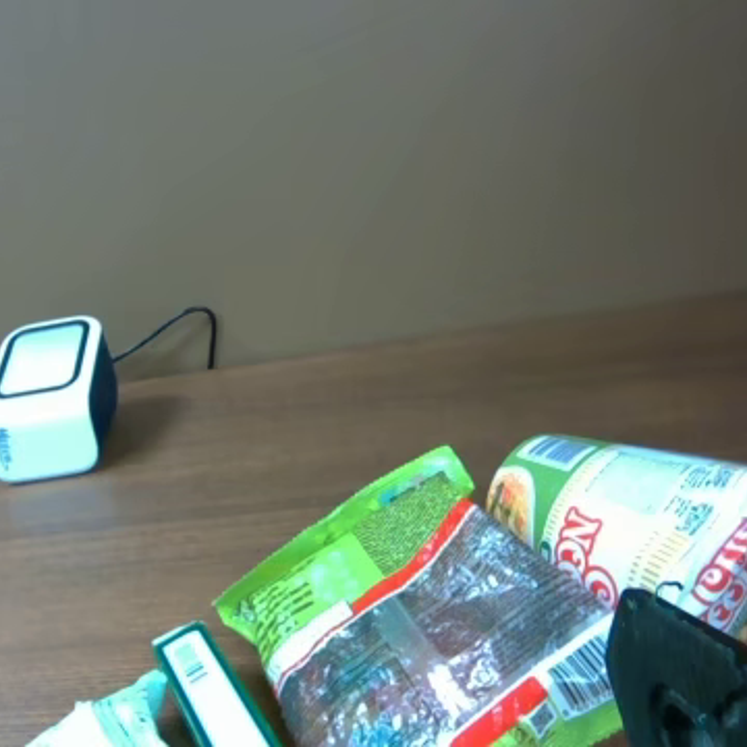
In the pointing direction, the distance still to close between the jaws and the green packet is 0.12 meters.
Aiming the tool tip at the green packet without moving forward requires 0.05 meters to the right and 0.13 meters down.
